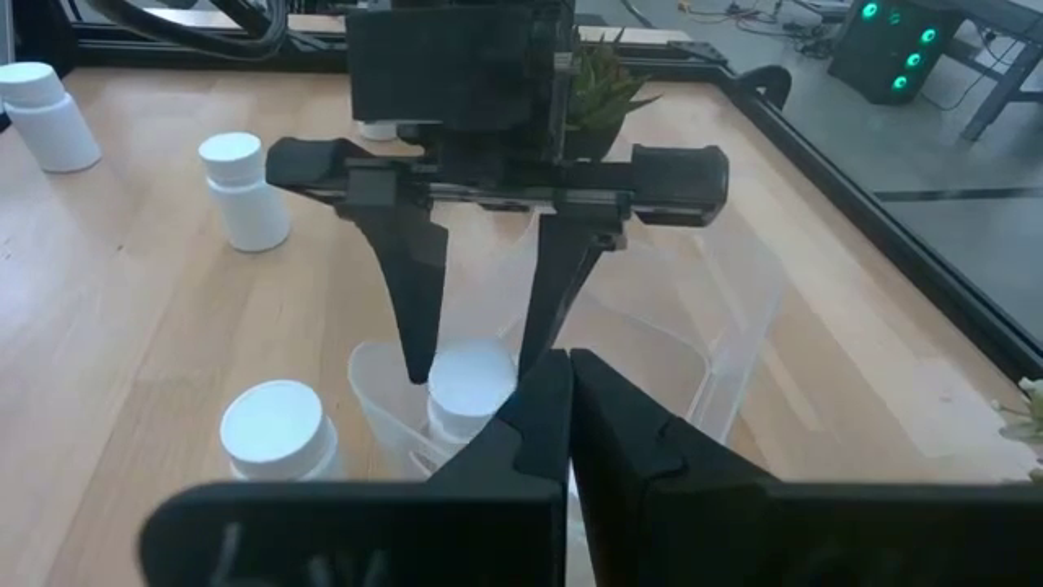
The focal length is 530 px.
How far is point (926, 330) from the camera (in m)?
0.366
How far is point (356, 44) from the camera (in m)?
0.155
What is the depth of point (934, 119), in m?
3.002
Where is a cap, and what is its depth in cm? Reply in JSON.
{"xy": [30, 83], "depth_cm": 36.5}
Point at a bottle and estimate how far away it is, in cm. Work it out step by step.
Position in the image: (255, 217)
Edge pixels: (223, 134), (266, 248)
Apparent size = sqrt((266 - 223)^2 + (248 - 134)^2) = 122 px
Real size: about 7.7 cm
Depth = focal length * real size / apparent size = 530 * 7.7 / 122 = 33.5 cm
